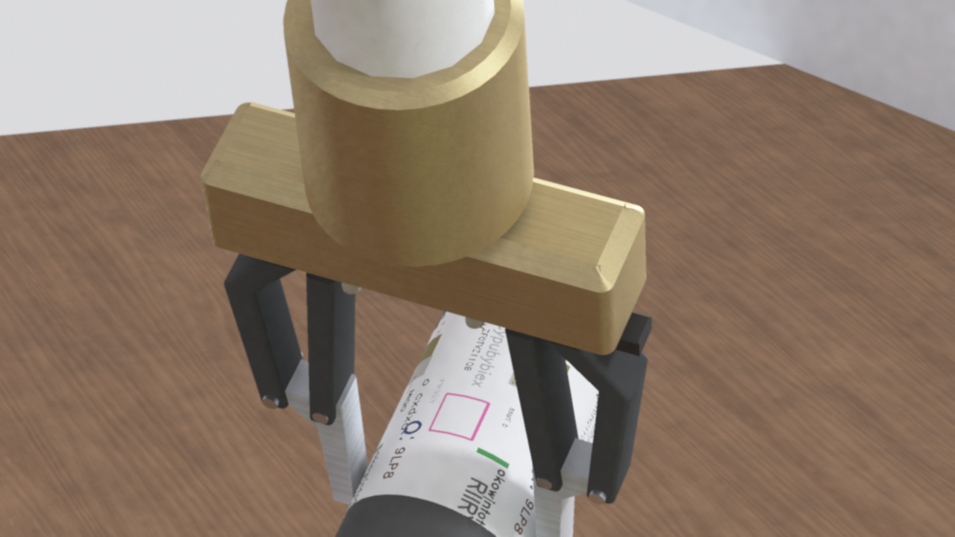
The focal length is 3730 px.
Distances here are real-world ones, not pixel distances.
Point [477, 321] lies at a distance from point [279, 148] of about 0.07 m.
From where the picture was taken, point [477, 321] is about 0.95 m away.
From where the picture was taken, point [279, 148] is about 0.94 m away.
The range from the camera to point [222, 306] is 4.25 m.
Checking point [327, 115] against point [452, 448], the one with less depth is point [327, 115].
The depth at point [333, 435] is 1.03 m.
